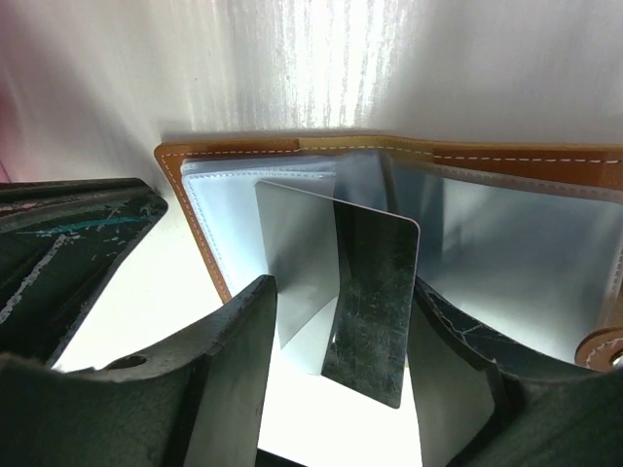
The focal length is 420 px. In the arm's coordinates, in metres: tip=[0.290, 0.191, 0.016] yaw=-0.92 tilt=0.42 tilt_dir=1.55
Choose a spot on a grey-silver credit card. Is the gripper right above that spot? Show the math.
Grey-silver credit card: pixel (374, 292)
Spot straight below the gripper: (337, 282)
Gap right in the picture ≈ 0.015 m
Gap up in the picture ≈ 0.007 m (measured parallel to the ground, though from here the point appears below the landing spot)
Picture right, in the arm's axes = (cos(yaw), sin(yaw)) = (cos(-0.92), sin(-0.92)) = (0.606, -0.796)
Picture up, in the arm's axes = (-sin(yaw), cos(yaw)) = (0.796, 0.606)
Move = gap right * picture right + gap up * picture up = 0.015 * (0.606, -0.796) + 0.007 * (0.796, 0.606) = (0.015, -0.008) m
Goal = tip + move = (0.290, 0.191) + (0.015, -0.008) = (0.305, 0.183) m
Length of the move = sqrt(0.015^2 + (-0.008)^2) = 0.017 m
Lined up (within 0.02 m)? 0.017 < 0.02, so yes
